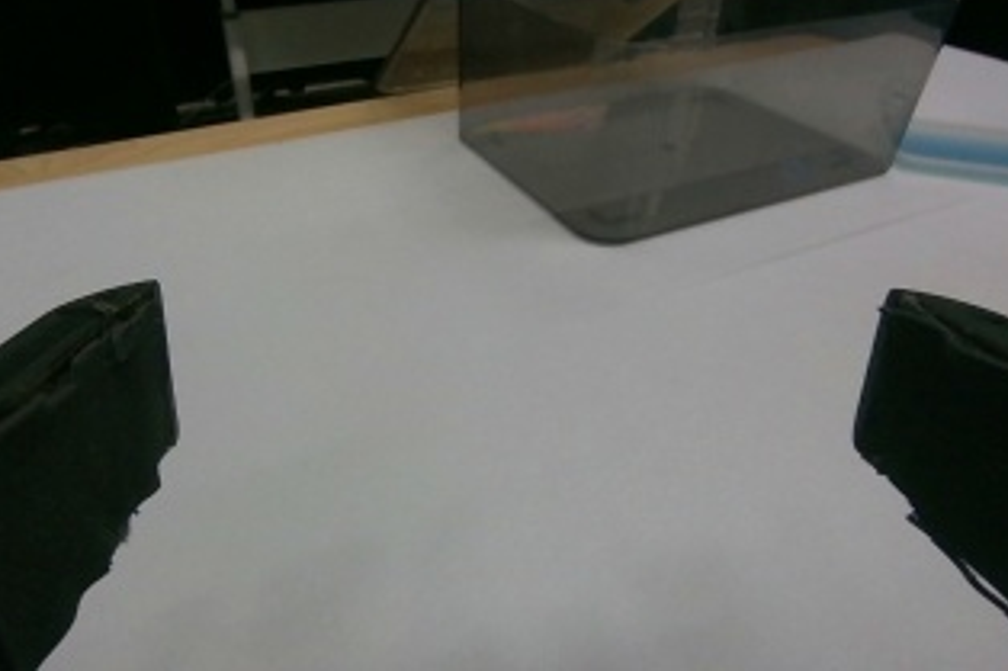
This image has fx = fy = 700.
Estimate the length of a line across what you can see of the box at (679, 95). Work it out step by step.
Real size ≈ 25.9 cm
Endpoints: (459, 105), (924, 85)
Size in the image = √((924 − 459)² + (105 − 85)²) = 465 px
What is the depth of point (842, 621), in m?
0.187
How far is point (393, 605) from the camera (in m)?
0.192
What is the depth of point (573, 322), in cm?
29.5
